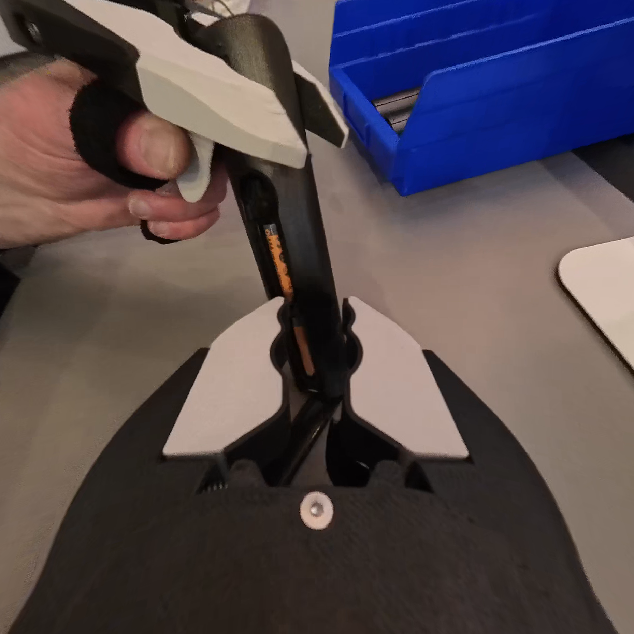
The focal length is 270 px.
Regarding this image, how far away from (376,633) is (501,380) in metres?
0.179

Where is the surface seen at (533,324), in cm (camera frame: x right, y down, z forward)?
(15.3, 0.6, 19.4)

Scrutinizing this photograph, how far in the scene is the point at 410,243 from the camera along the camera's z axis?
245 millimetres

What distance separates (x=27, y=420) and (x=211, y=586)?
25.4 centimetres

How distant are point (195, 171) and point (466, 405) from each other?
0.457 ft

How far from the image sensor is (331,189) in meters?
0.296

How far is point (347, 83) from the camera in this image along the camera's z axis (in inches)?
12.02

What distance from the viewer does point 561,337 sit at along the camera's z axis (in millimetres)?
187

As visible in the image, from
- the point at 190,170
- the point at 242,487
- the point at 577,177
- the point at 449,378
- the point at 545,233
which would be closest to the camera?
the point at 242,487

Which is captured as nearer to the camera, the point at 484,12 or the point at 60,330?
the point at 60,330

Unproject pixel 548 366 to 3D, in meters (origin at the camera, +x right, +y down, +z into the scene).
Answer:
(0.151, 0.032, 0.178)

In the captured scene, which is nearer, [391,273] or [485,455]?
[485,455]

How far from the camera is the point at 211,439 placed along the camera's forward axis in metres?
0.065

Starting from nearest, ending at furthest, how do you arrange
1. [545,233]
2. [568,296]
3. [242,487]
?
[242,487], [568,296], [545,233]

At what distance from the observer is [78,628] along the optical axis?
3.7 centimetres

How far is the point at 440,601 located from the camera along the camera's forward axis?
0.040 metres

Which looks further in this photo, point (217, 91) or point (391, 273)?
point (391, 273)

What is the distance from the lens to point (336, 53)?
0.323 metres

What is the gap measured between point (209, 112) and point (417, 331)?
0.570 ft

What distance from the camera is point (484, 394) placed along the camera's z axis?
6.85 inches

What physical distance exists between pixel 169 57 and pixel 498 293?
23.0cm

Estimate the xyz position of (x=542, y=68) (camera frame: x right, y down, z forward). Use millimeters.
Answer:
(162, -178, 198)

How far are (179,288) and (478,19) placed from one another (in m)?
0.459
